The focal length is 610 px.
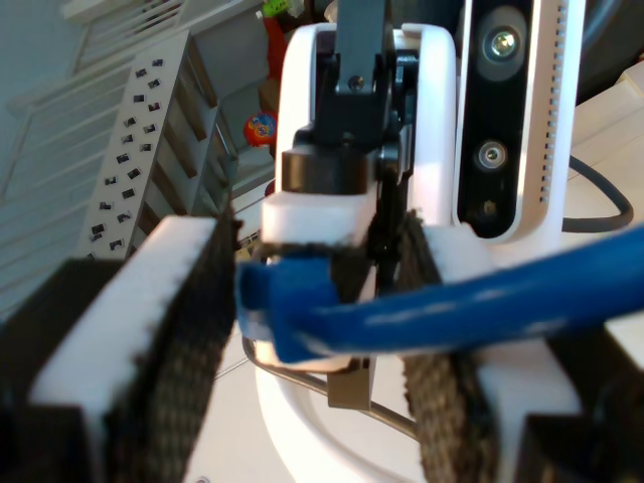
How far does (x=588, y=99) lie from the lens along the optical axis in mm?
1843

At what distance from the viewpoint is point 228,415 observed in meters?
1.341

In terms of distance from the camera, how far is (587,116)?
1.822 m

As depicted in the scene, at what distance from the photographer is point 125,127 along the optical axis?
3.067 meters

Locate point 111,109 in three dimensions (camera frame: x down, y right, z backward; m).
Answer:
(-0.656, -1.099, -3.107)

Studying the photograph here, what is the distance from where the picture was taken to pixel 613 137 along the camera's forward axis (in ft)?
5.954

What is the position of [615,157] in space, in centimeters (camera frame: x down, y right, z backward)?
(-23.8, 83.0, -179.4)

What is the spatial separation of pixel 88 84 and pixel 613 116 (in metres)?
2.461

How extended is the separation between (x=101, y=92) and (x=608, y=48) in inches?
95.77

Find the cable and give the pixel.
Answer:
(452, 312)

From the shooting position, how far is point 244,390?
1355 millimetres

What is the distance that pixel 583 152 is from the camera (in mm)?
1783

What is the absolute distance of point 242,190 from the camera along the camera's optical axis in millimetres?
4828
